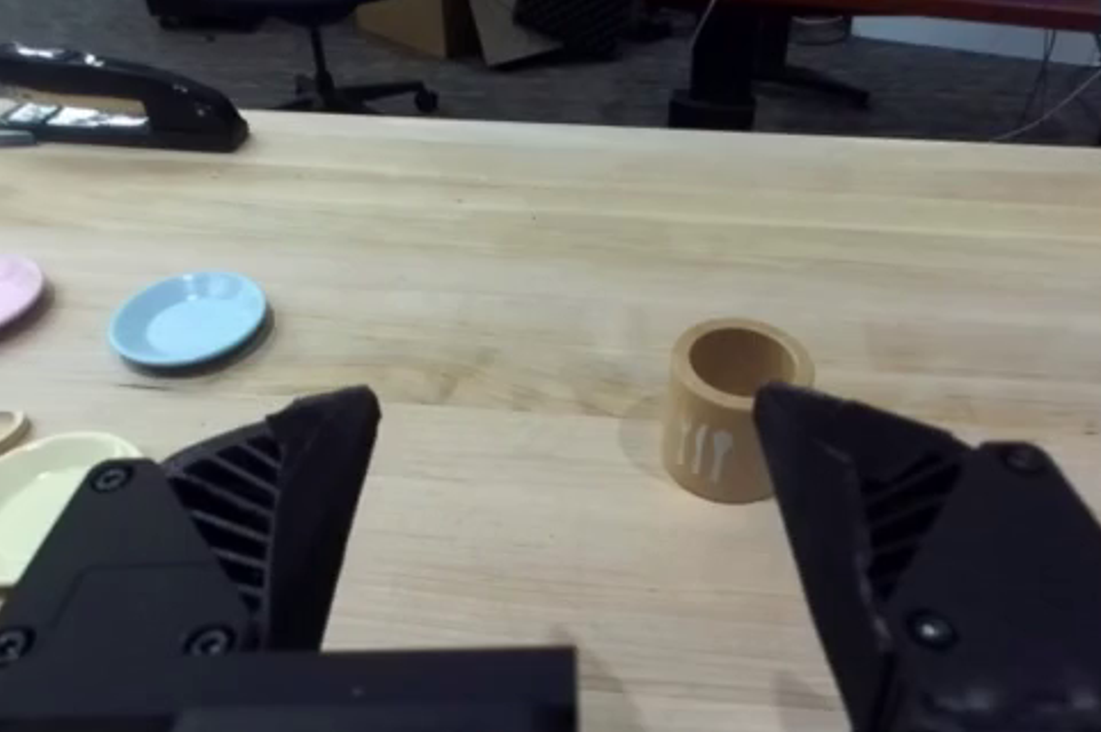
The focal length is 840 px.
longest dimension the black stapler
approximately 6.3 in
